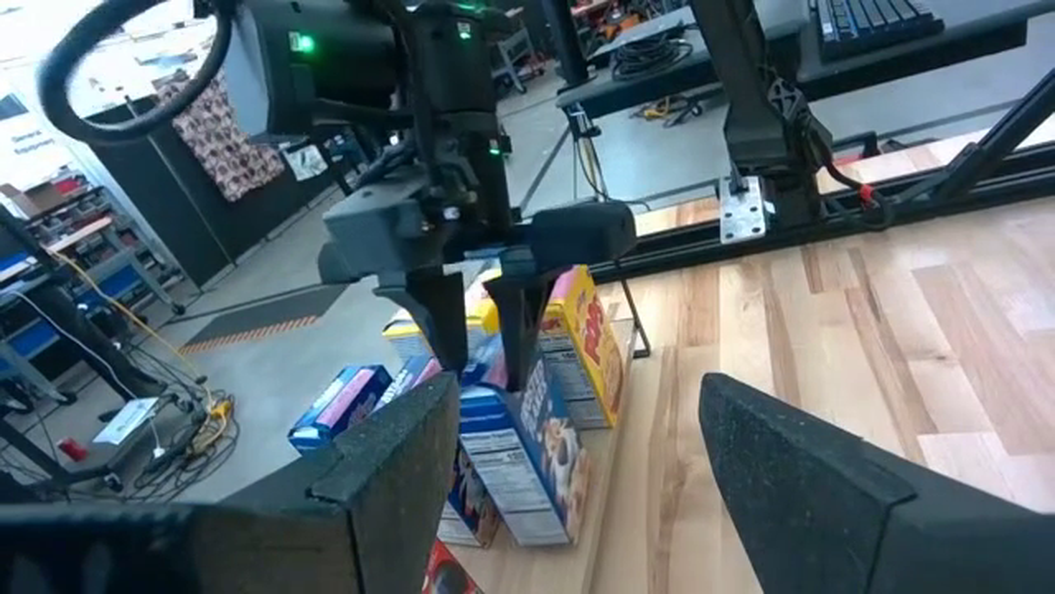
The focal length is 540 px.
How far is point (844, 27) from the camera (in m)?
0.89
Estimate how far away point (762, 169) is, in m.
0.56
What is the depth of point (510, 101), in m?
5.68
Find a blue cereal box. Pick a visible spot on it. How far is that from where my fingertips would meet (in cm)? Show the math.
Where the fingertips would meet: at (581, 395), depth ≈ 11.0 cm
Blue cereal box: at (346, 403), depth ≈ 36.9 cm
Forward = object depth − fingertip depth = 36.9 − 11.0 = 25.9 cm
Right of the fingertips ≈ -13.8 cm
Down from the fingertips ≈ 5.1 cm
Distance = √(forward² + right² + down²) = √(25.9² + (-13.8)² + 5.1²) = 29.8 cm
